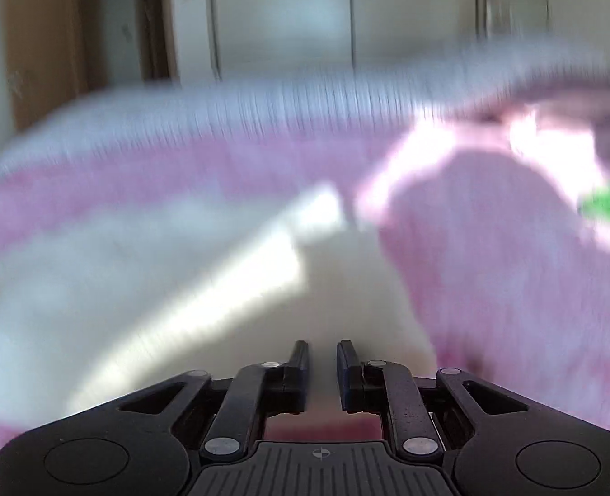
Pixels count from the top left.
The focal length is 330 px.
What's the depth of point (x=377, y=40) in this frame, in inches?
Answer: ~69 inches
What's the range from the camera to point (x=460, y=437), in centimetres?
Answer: ~6 centimetres
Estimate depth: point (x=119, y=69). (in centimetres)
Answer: ~276 centimetres
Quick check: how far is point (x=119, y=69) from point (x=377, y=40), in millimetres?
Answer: ~2634 millimetres
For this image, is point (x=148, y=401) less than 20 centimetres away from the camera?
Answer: yes
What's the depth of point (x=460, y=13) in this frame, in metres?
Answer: ~1.57 metres
